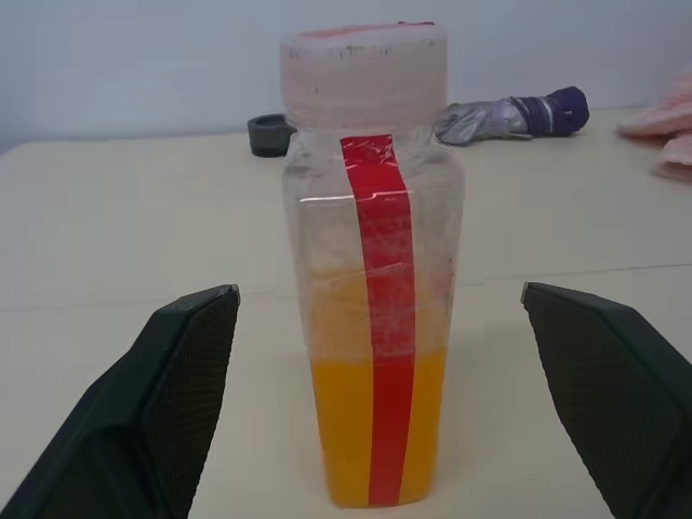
[INFO] the spot at (664, 168) z distance from camera: 41.7 cm
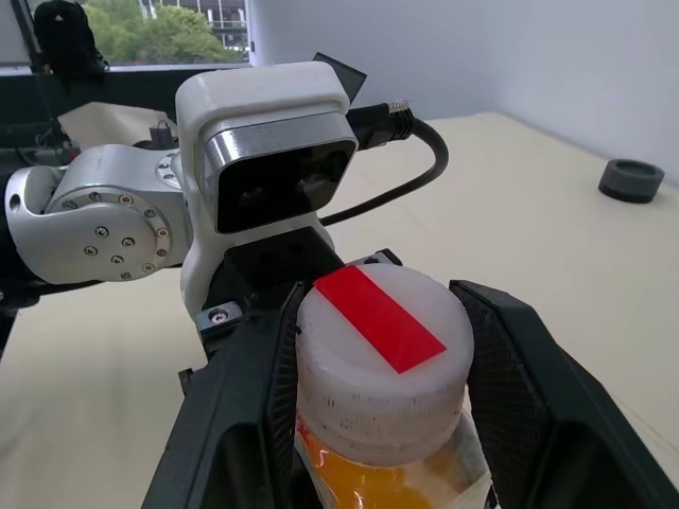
[INFO] the spot at (388, 355) z distance from camera: 8.5 cm
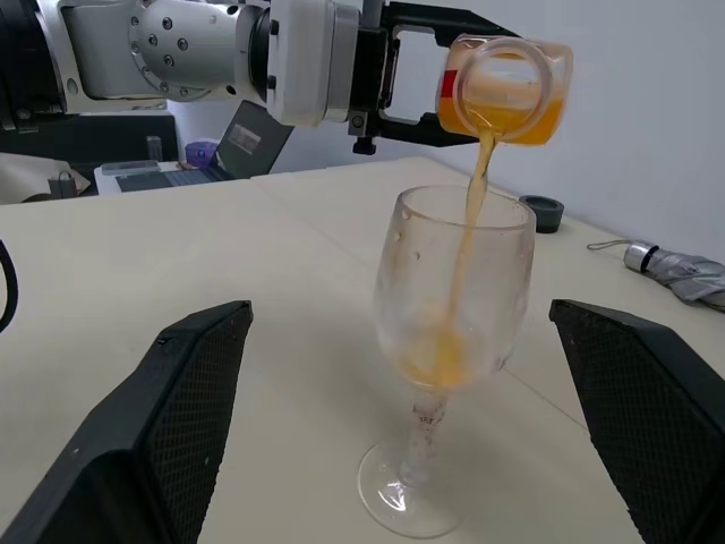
[INFO] the spot at (529, 464) z distance from camera: 28.2 cm
